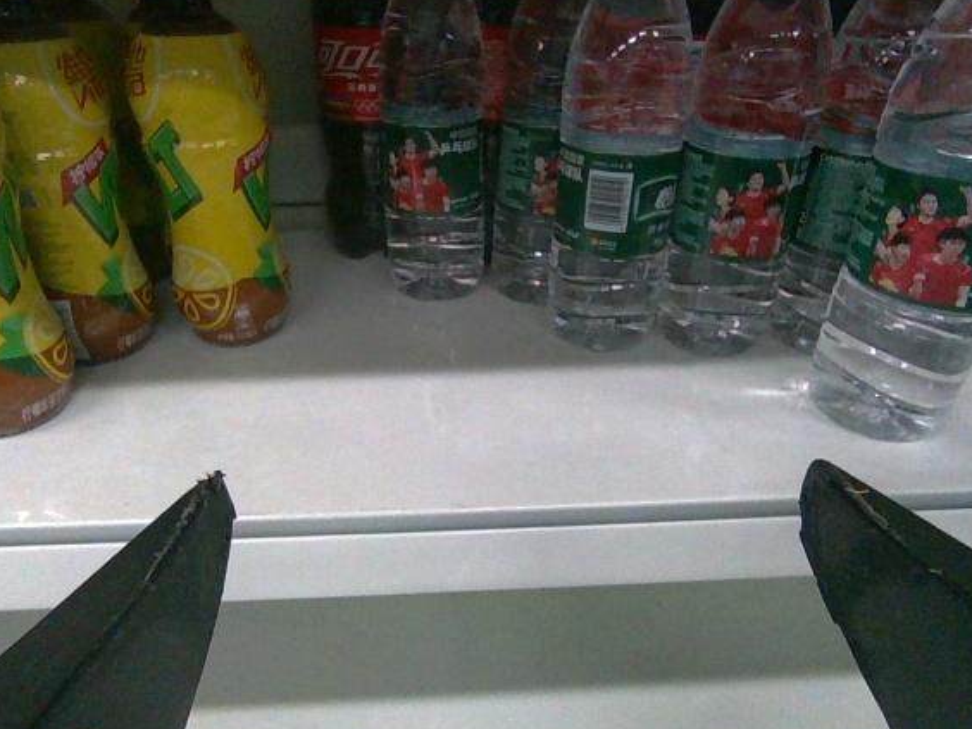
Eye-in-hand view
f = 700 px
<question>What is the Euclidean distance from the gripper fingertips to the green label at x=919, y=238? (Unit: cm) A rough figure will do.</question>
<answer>27 cm</answer>
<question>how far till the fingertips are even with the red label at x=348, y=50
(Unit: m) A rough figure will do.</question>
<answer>0.40 m</answer>
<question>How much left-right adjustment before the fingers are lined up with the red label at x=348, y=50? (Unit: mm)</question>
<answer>71 mm left</answer>
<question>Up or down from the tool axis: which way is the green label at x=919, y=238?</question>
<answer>down</answer>
